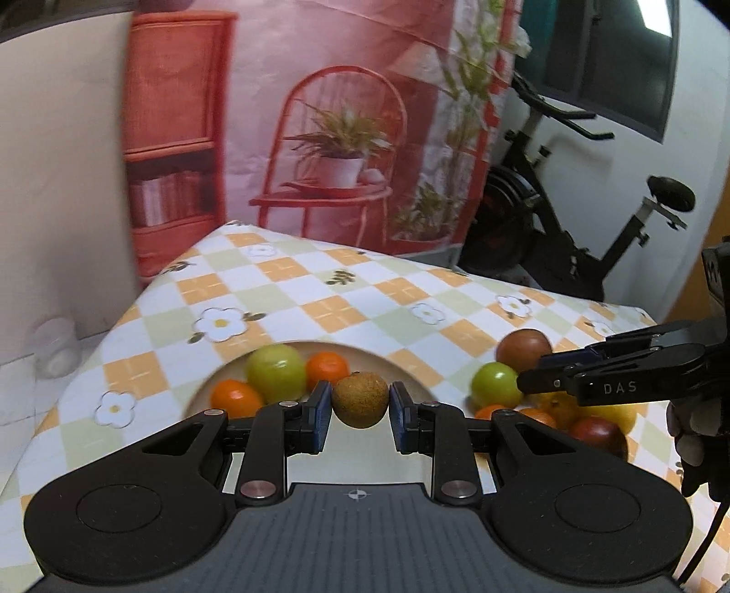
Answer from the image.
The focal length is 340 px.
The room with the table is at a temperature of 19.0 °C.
> What's the camera depth reading for the small brown fruit near (x=361, y=399)? (in m) No need to be exact.
0.14
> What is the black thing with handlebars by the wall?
It is an exercise bike.
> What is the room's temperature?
The room's temperature is 19.0 °C.
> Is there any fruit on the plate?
Yes, there is fruit on the plate.
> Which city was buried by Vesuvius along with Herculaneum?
Pompeii.
> I'm trying to tell which is farther from the camera, point (x=326, y=506) or point (x=196, y=170).
point (x=196, y=170)
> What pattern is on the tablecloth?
Checks with flowers and leaves.
